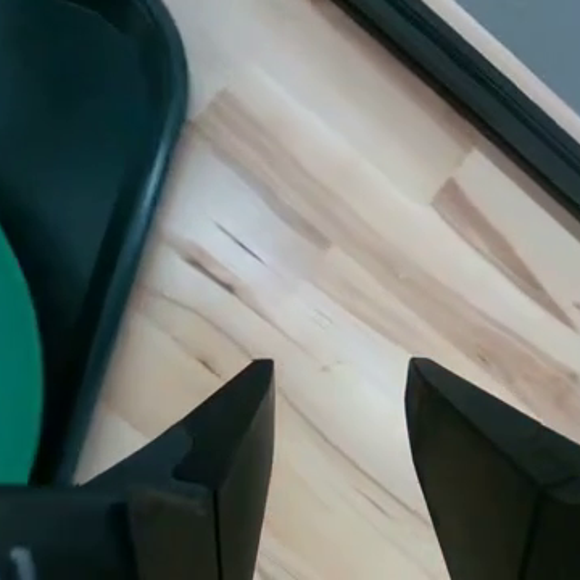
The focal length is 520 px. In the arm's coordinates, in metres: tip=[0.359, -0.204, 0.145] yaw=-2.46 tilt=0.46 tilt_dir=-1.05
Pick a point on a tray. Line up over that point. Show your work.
Tray: pixel (73, 186)
Spot straight below the gripper: (289, 357)
Error right in the picture ≈ -0.105 m
Error up in the picture ≈ 0.083 m
Picture right, in the arm's axes = (cos(yaw), sin(yaw)) = (cos(-2.46), sin(-2.46)) = (-0.777, -0.630)
Picture up, in the arm's axes = (-sin(yaw), cos(yaw)) = (0.630, -0.777)
Move = error right × picture right + error up × picture up = -0.105 × (-0.777, -0.630) + 0.083 × (0.630, -0.777) = (0.134, 0.002) m
Goal = tip + move = (0.359, -0.204) + (0.134, 0.002) = (0.493, -0.202) m
Length of the move = √(0.134² + 0.002²) = 0.134 m
Lined up to begin with (within 0.02 m)? 0.134 ≥ 0.02, so no
